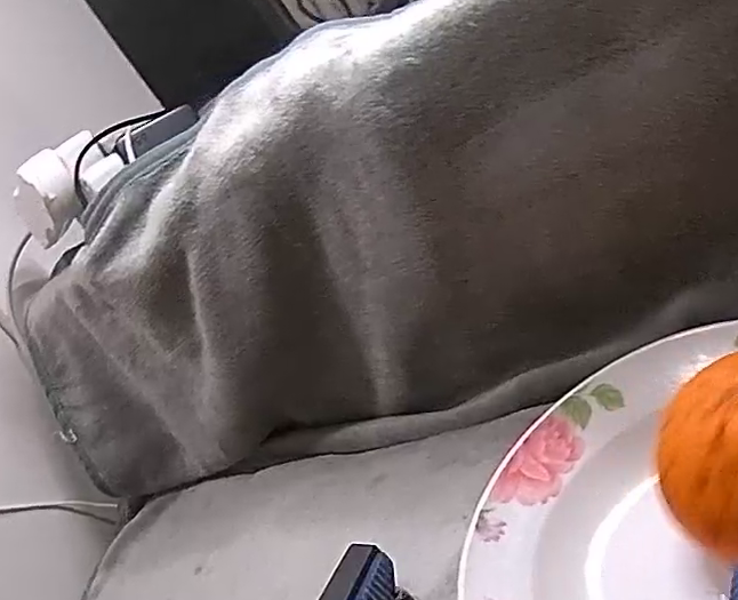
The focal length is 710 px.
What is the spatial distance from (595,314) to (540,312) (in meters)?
0.03

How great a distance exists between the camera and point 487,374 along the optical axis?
0.37m

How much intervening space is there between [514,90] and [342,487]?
9.86 inches

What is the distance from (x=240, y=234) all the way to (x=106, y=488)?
300 millimetres

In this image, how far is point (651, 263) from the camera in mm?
286

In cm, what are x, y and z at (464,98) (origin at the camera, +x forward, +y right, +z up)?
(27.0, 3.5, 8.0)

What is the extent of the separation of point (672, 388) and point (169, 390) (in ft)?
1.13

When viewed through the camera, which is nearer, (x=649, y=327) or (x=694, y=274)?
(x=694, y=274)

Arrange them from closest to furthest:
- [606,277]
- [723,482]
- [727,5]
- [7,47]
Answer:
[723,482], [727,5], [606,277], [7,47]

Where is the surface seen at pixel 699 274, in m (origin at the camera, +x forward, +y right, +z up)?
(0.282, 0.142, 0.013)

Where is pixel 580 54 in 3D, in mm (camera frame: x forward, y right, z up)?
(242, 73, 93)

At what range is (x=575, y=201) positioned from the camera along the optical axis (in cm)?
27.8

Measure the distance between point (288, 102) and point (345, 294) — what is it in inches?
4.30

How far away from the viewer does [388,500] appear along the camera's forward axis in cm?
36.9

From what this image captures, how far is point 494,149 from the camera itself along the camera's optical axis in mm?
277

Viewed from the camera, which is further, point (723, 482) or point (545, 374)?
point (545, 374)

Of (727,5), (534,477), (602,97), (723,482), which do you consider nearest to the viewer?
(723,482)

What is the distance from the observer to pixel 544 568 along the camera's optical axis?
0.25m

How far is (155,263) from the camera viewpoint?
396 mm

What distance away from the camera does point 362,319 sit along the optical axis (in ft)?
1.25

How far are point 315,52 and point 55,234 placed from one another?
0.30m

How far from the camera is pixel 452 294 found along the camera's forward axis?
33.0cm
